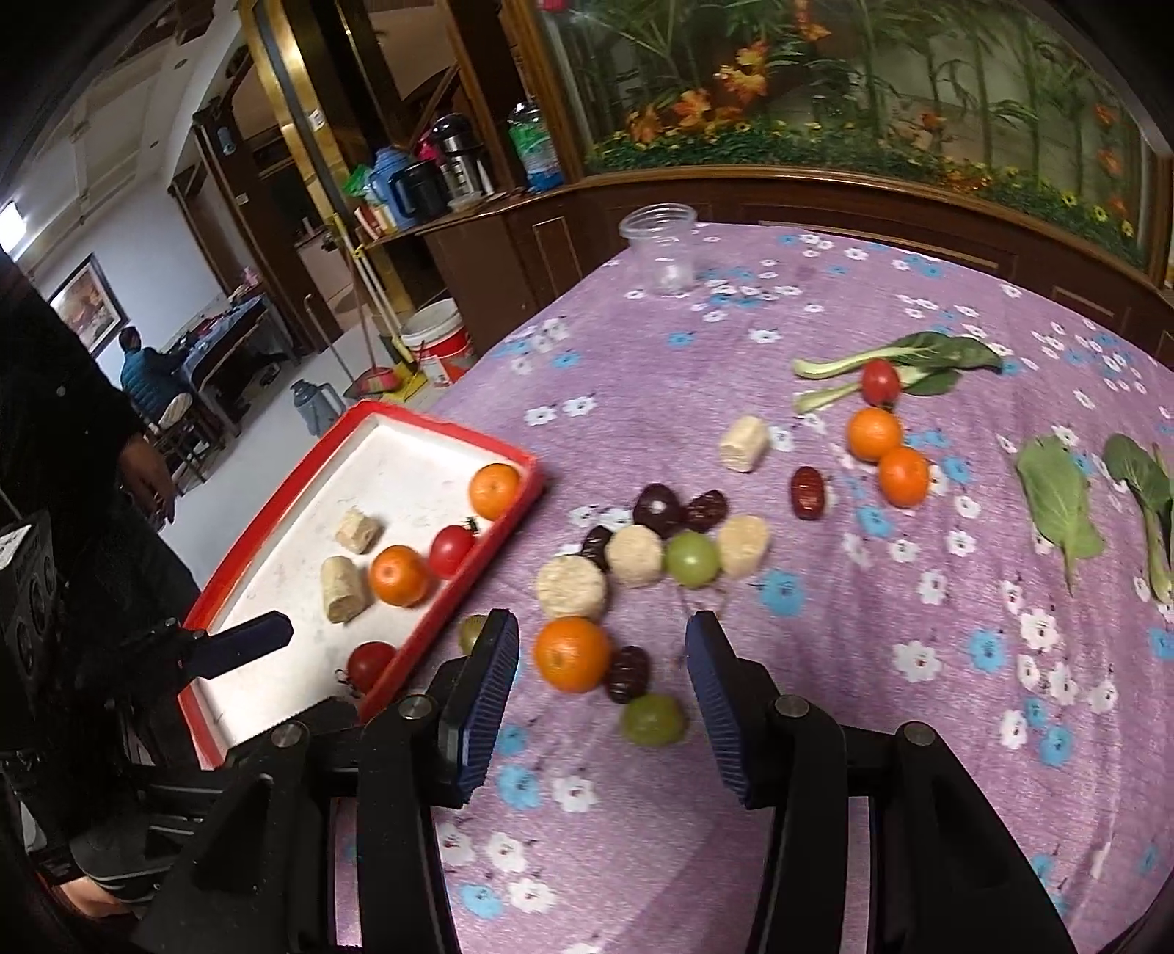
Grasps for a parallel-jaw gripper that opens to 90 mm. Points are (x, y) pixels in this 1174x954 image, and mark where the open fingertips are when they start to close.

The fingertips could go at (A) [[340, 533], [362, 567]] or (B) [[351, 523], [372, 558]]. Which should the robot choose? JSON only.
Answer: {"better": "B", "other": "slips"}

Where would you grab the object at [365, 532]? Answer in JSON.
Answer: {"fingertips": [[332, 533], [393, 543]]}

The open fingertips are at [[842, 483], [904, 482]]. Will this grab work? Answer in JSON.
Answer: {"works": false, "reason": "misses"}

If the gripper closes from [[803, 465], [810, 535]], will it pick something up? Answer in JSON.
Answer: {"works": true}

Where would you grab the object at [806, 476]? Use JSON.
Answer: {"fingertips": [[770, 498], [841, 498]]}

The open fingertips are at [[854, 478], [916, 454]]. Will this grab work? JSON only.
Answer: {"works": true}

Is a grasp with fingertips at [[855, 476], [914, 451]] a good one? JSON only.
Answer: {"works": true}

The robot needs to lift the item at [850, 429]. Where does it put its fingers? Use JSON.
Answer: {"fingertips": [[840, 475], [921, 445]]}

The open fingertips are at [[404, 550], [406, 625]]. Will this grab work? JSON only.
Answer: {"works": true}

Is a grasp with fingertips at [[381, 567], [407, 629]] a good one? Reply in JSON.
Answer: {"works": true}

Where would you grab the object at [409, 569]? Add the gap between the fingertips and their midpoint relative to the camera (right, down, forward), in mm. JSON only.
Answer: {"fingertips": [[401, 638], [409, 539]], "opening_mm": 69, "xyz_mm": [-118, 49, 255]}

